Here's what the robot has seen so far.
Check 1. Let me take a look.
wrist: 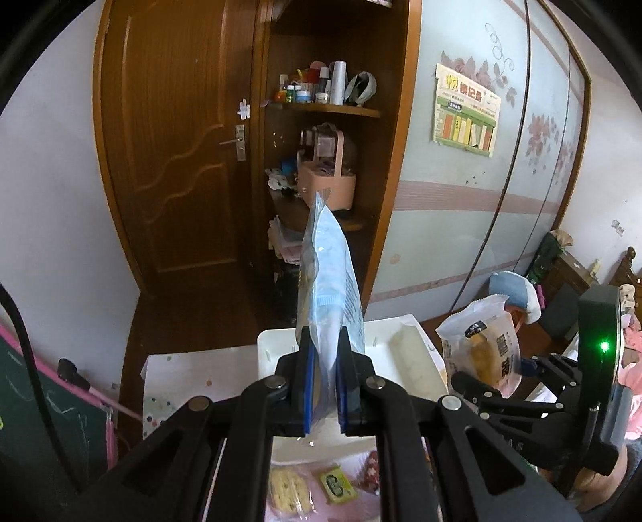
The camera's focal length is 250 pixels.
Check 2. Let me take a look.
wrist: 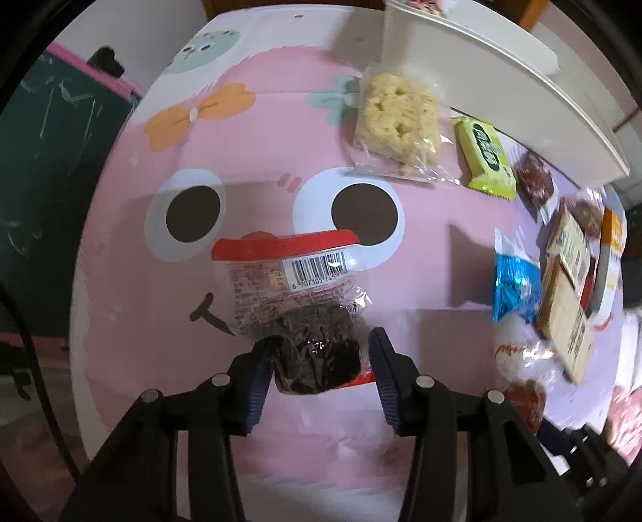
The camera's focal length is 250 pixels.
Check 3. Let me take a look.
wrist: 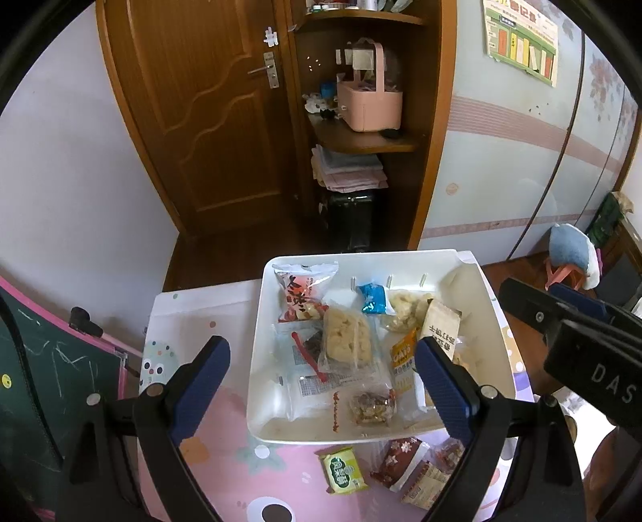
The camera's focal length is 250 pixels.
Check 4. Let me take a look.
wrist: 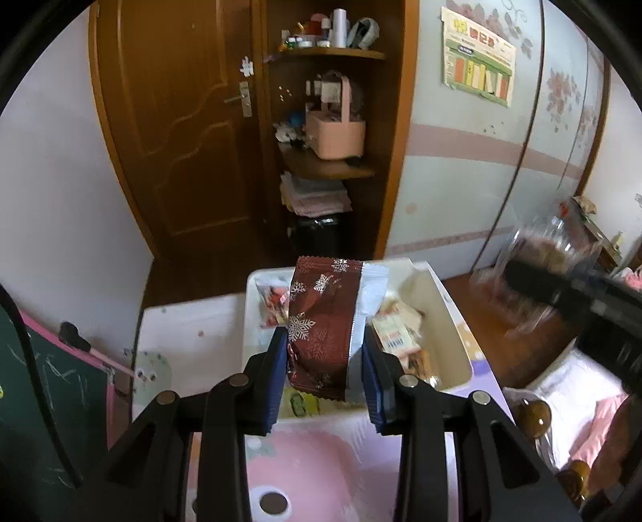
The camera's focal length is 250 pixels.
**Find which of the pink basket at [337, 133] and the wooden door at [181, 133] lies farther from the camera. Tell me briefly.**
That would be the wooden door.

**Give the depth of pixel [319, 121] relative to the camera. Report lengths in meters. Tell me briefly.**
Pixel [319, 121] sits about 0.748 m away.

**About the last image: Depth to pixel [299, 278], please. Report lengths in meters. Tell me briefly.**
Roughly 0.134 m.

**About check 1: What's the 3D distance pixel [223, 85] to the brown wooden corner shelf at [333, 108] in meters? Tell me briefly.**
Best guess: 0.693 m.

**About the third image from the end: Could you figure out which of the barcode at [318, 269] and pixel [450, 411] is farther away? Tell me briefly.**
The barcode at [318, 269].

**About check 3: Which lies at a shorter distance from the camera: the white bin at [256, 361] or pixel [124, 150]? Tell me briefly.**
The white bin at [256, 361] is nearer.

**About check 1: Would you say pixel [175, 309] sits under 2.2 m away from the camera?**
yes

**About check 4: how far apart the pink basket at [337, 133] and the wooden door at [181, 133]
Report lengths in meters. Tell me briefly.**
Somewhere around 0.827 m.

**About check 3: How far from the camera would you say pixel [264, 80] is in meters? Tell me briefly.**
Somewhere near 0.871 m.

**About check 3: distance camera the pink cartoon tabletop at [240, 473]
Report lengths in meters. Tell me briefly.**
I'd estimate 0.244 m.

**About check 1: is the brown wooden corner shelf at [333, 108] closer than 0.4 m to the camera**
no

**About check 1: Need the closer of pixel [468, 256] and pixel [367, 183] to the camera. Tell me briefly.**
Pixel [367, 183].

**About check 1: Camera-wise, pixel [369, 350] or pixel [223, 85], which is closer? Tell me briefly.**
That's pixel [369, 350].

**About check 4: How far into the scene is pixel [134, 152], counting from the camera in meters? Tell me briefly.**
The depth is 0.932 m.

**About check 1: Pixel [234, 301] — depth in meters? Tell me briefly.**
Pixel [234, 301] sits about 1.486 m away.

